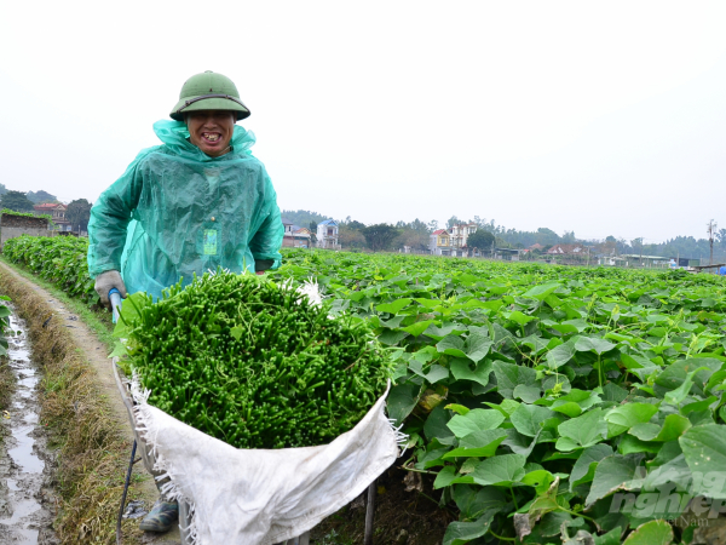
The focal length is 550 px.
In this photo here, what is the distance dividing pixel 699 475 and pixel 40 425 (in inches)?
189

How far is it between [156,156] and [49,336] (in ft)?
17.7

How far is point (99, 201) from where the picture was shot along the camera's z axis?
103 inches

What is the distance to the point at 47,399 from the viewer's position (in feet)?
15.7

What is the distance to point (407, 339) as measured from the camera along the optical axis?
264 cm

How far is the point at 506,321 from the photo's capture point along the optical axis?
105 inches

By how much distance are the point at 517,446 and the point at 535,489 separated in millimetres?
166

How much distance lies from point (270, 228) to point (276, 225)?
49mm

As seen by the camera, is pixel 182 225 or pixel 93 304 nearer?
pixel 182 225

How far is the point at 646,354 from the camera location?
83.9 inches

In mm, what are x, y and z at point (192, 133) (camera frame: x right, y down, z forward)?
(-795, -647, 2533)

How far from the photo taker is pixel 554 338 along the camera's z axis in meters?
2.19

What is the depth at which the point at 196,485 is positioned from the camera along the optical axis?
1339 millimetres

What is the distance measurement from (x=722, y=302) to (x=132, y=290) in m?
4.43

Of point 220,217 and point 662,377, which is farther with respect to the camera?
point 220,217

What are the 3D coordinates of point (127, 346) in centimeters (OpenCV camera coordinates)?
(-68, 22, 157)

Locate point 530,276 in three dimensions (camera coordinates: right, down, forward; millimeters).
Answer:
(2210, 56, 7240)

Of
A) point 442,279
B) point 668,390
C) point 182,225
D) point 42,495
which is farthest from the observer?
point 442,279

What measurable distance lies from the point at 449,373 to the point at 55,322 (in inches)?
271

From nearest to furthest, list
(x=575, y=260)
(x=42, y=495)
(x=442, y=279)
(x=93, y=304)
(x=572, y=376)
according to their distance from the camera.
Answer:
(x=572, y=376) → (x=42, y=495) → (x=442, y=279) → (x=93, y=304) → (x=575, y=260)

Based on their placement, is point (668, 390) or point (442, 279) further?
point (442, 279)

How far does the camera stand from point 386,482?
281 centimetres

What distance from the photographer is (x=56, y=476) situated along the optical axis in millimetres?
3546
